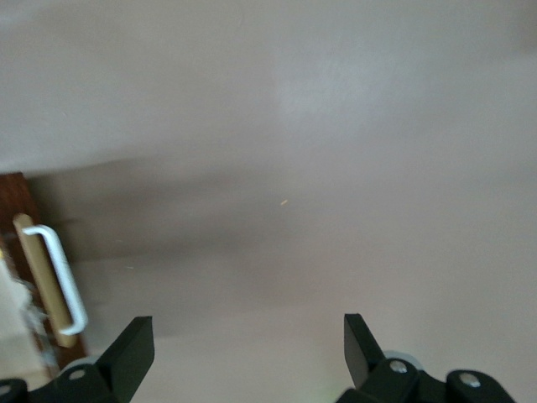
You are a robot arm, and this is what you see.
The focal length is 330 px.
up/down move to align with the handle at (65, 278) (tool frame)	84 mm down
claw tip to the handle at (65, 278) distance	418 mm
